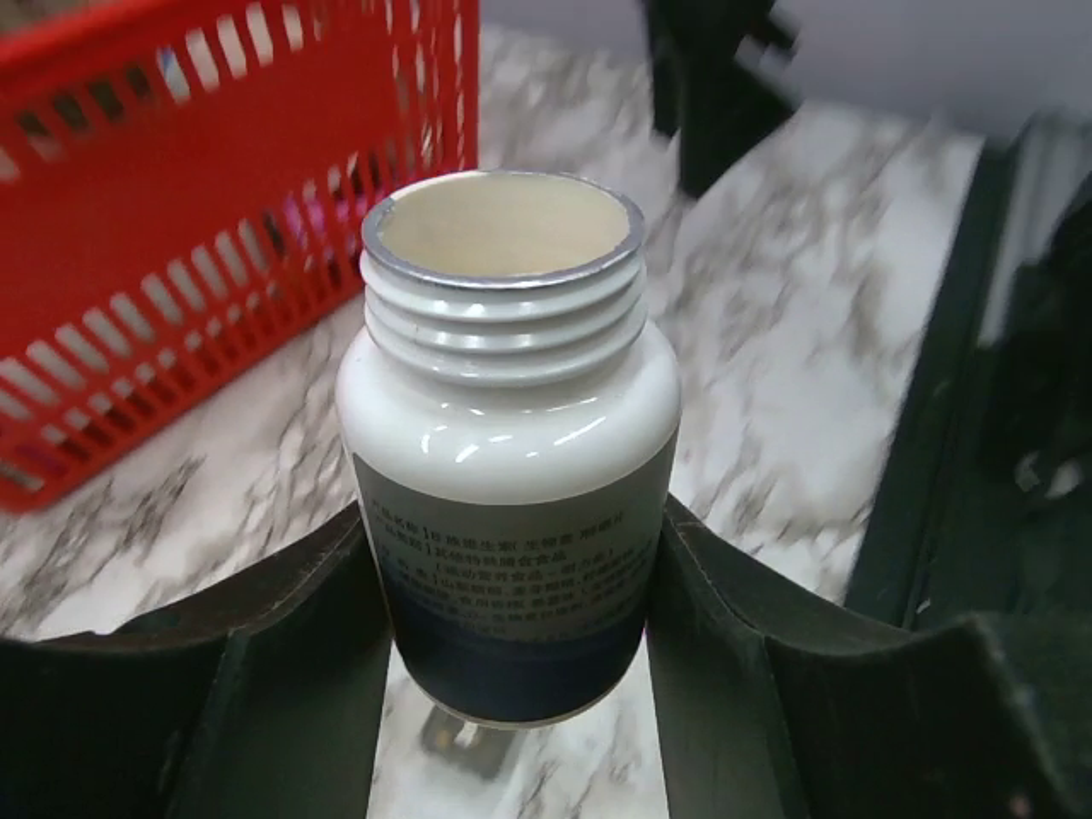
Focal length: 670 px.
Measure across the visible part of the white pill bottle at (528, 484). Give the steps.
Real size ≈ 9.0 cm
Endpoints: (457, 174), (580, 708)
Size in pixels = sqrt((580 - 457)^2 + (708 - 174)^2) = 548 px
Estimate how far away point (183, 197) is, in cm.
33.9
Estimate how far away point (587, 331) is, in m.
0.078
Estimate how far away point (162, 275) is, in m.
0.358
